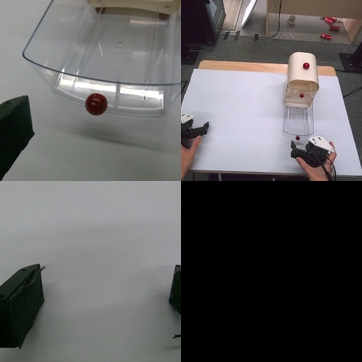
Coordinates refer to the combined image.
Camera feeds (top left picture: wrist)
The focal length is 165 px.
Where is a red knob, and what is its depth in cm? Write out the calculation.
Pixel: (96, 104)
Edge pixels: (85, 104), (107, 104)
Apparent span = 107 - 85 = 22 px
Actual span ≈ 1.7 cm
Distance from the camera = focal length · actual span / apparent span = 165 · 1.7 / 22 = 12.8 cm
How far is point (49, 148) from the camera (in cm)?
14.7
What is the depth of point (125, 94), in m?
0.169
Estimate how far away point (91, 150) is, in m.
0.143
